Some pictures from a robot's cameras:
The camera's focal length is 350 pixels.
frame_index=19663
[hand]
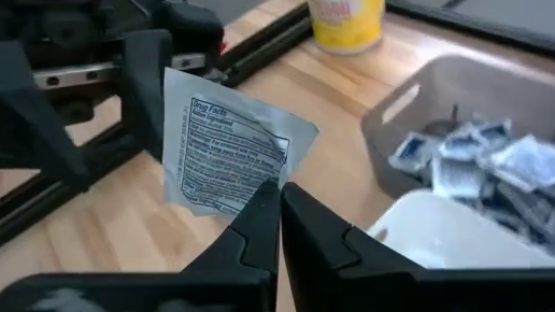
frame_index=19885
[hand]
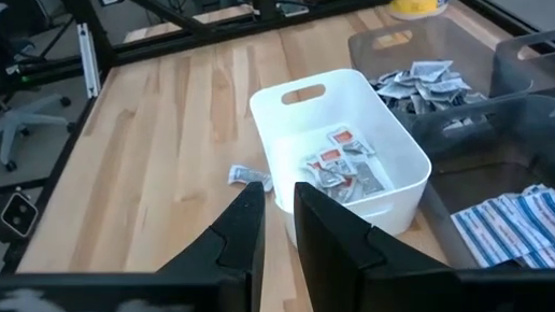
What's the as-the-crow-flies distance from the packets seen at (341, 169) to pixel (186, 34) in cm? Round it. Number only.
52
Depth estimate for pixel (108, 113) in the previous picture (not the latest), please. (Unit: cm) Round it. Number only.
55
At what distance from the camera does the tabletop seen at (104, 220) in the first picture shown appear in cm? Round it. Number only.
43
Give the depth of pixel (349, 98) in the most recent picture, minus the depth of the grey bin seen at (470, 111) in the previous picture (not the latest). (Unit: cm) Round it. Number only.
6
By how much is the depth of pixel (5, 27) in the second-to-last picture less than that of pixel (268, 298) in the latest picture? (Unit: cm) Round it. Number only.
17
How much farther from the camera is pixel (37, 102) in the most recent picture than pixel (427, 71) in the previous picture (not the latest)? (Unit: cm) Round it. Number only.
194
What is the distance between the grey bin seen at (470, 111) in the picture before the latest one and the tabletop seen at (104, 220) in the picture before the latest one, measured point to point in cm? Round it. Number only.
44
